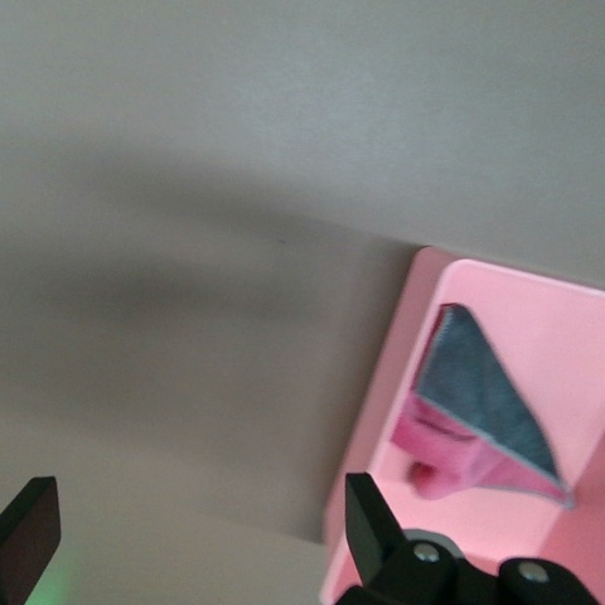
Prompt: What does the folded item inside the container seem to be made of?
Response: Soft fabric, like a towel or cloth

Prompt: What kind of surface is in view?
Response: A plain, smooth grey surface

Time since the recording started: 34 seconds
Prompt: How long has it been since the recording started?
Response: 34 seconds

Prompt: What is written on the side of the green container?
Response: The container is pink, and no writing is visible on it.

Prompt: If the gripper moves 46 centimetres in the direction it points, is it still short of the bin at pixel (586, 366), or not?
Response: No

